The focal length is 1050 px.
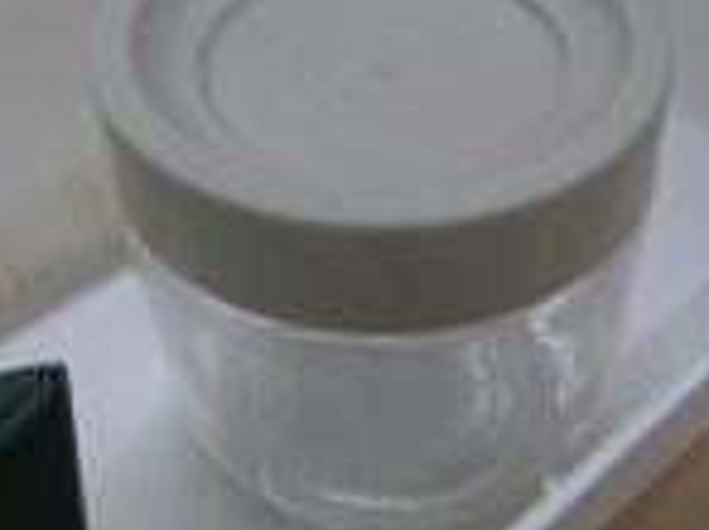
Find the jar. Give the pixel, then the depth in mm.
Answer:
[388,209], 121 mm

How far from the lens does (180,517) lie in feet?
0.649

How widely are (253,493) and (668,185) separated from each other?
0.409ft

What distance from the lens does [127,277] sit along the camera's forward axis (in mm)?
238

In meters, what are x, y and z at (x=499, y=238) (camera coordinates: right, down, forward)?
(0.017, -0.003, 0.122)

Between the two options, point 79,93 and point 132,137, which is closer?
point 132,137

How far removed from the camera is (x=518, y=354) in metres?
0.142

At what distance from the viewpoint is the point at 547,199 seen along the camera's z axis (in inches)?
4.80

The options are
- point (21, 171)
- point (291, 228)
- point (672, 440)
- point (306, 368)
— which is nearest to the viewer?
point (291, 228)

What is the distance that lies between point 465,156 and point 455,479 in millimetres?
58

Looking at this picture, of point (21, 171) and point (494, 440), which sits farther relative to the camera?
point (21, 171)

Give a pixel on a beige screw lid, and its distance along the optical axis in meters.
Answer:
(388,65), 0.148 meters

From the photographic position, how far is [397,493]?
167 millimetres

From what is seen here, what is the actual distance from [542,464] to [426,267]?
7.2 centimetres

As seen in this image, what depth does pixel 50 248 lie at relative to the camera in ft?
0.762

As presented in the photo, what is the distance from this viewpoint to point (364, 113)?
0.463ft

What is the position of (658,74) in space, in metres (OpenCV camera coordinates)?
(0.040, -0.025, 0.137)

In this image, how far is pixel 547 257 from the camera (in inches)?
5.00
